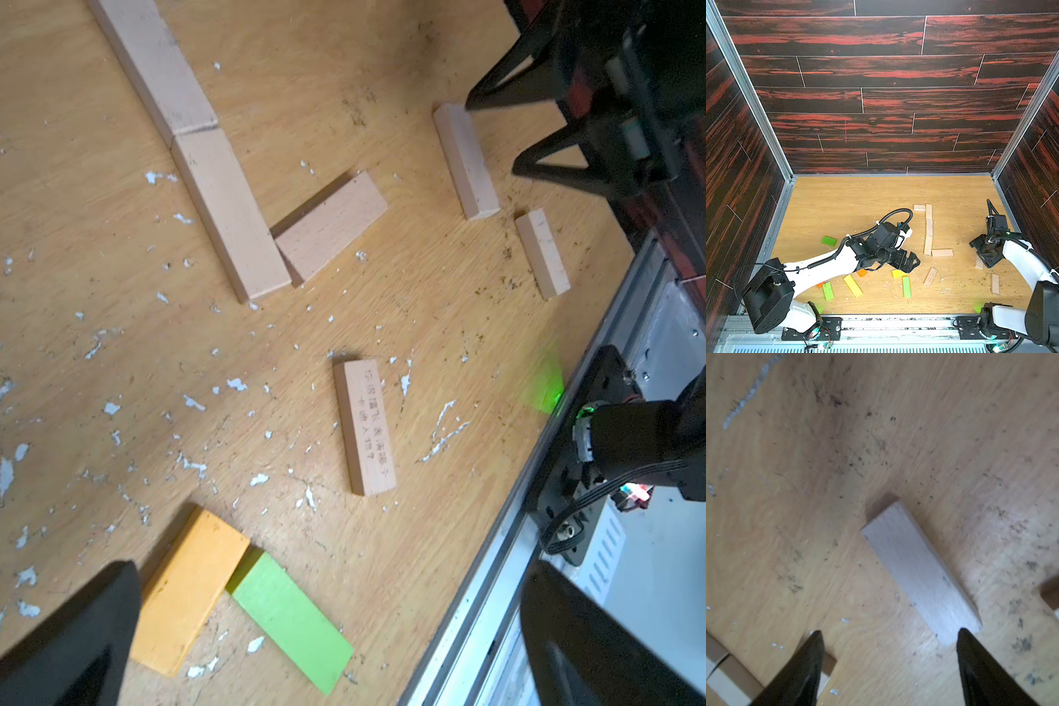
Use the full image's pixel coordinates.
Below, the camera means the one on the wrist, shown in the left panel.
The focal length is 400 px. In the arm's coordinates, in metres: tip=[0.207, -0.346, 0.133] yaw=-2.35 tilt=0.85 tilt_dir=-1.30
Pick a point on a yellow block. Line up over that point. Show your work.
Yellow block: at (190, 590)
Going straight down, the gripper lands at: (209, 522)
Gap right in the picture: about -0.006 m
Gap up in the picture: about -0.027 m
Picture right, in the arm's axes = (cos(yaw), sin(yaw)) = (cos(-2.35), sin(-2.35)) = (-0.703, -0.711)
Picture up, in the arm's axes = (-sin(yaw), cos(yaw)) = (0.711, -0.703)
Move = gap right * picture right + gap up * picture up = -0.006 * (-0.703, -0.711) + (-0.027) * (0.711, -0.703) = (-0.015, 0.023) m
Goal = tip + move = (0.207, -0.346) + (-0.015, 0.023) = (0.192, -0.323) m
Distance to move = sqrt((-0.015)^2 + 0.023^2) = 0.027 m
Already lined up (within 0.02 m)? 0.027 >= 0.02, so no
